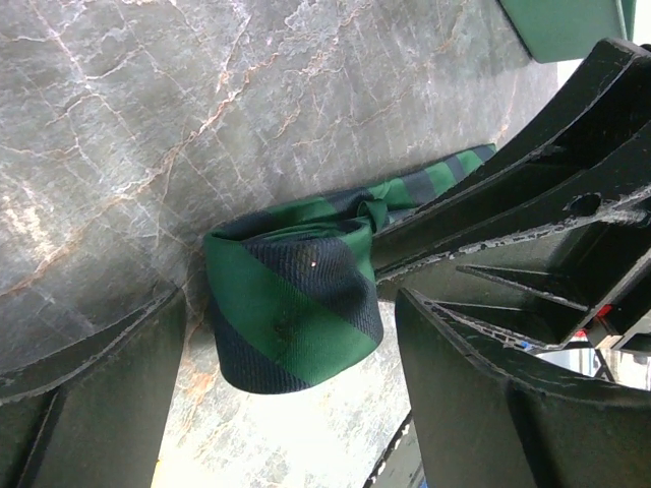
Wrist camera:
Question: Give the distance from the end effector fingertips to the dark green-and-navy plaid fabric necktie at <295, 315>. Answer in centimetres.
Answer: 1.7

